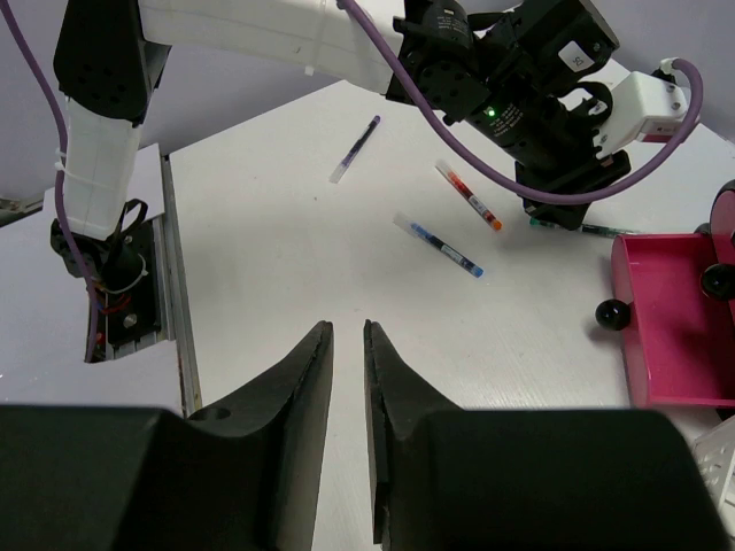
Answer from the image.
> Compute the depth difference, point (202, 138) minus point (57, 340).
229 mm
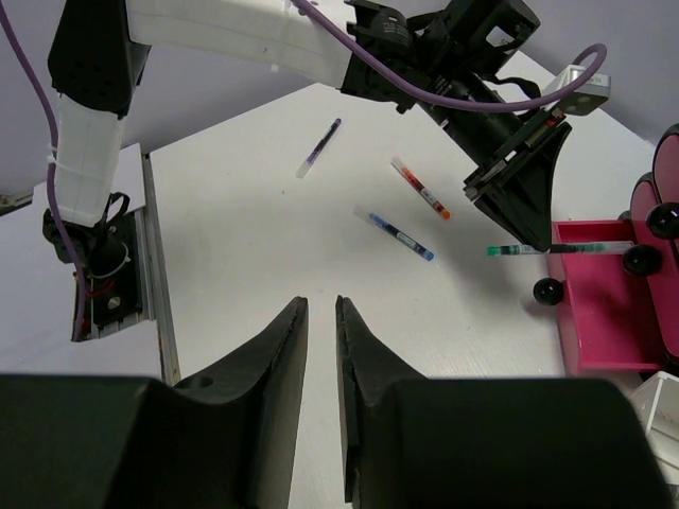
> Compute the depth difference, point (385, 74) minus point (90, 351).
-206 mm
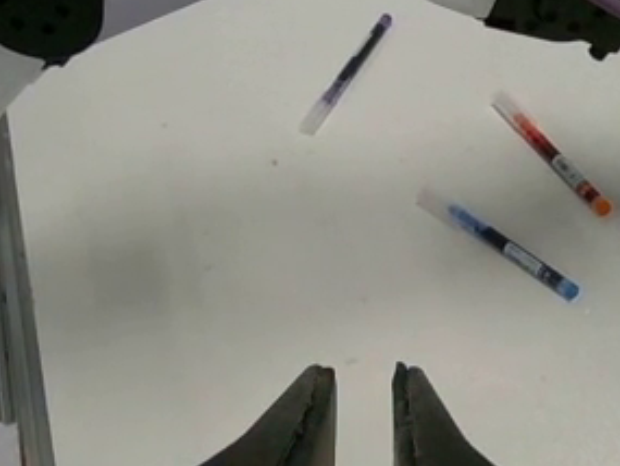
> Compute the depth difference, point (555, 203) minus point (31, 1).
178 mm
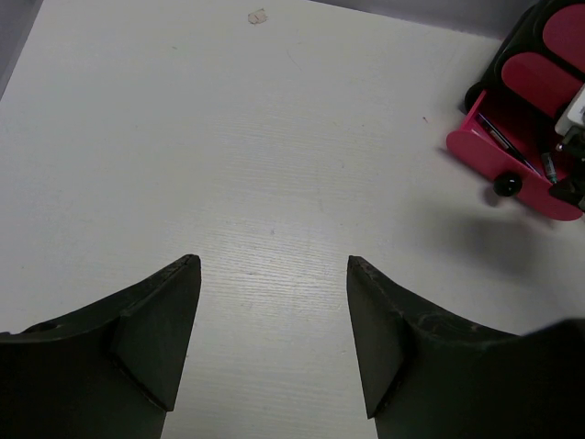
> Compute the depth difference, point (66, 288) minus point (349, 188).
-85 mm
